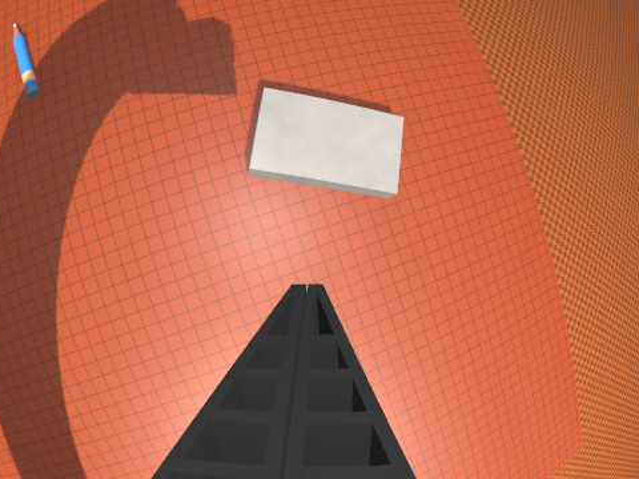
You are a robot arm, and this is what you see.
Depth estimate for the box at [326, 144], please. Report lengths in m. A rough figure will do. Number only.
0.35
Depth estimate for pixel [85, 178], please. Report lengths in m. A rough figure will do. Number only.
0.33
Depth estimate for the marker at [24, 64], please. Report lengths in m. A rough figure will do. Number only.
0.30
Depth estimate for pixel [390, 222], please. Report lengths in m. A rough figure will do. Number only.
0.39
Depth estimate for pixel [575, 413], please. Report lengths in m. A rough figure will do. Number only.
0.44
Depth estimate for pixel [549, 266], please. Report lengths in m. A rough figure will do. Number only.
0.44
